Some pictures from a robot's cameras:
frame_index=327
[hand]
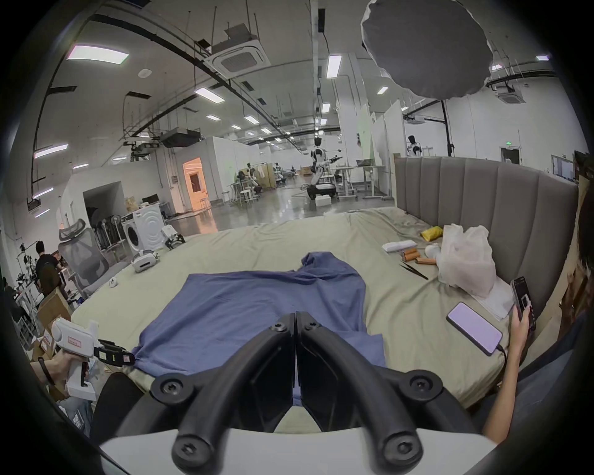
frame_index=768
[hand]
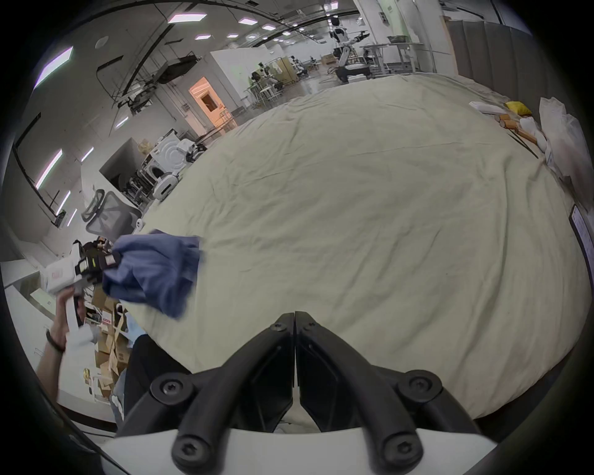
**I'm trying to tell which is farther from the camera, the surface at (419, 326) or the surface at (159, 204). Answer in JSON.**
{"result": "surface at (159, 204)"}

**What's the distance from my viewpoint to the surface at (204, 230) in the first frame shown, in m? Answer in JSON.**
{"result_m": 3.55}

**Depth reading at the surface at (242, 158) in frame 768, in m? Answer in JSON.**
{"result_m": 0.49}

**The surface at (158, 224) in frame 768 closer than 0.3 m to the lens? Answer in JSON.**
{"result": false}

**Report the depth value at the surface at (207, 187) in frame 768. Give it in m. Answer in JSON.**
{"result_m": 0.48}

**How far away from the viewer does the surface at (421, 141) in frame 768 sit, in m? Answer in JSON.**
{"result_m": 0.23}

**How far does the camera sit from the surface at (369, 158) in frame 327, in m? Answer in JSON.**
{"result_m": 3.41}

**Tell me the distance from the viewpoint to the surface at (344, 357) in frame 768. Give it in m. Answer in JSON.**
{"result_m": 0.06}

